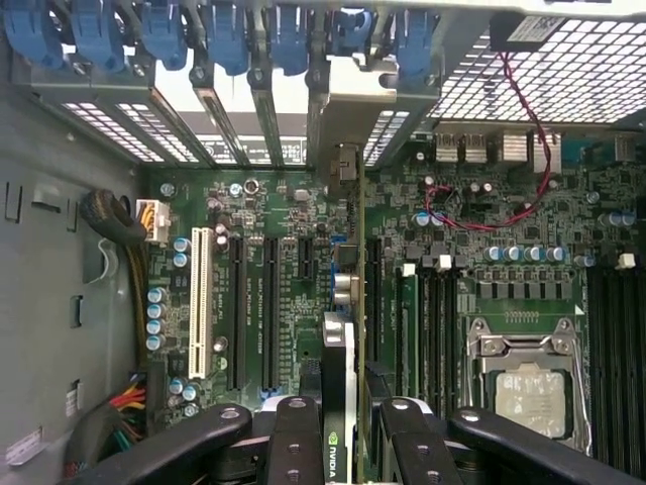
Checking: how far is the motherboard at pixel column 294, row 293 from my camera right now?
Roughly 24.3cm
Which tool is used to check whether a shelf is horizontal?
A spirit level
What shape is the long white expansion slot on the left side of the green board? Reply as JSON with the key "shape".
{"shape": "rectangular"}
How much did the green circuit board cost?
Can't tell from the photo.
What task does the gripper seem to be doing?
Installing or removing a graphics card
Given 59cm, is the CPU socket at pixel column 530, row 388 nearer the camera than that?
Yes
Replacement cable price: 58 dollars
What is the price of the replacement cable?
58 dollars
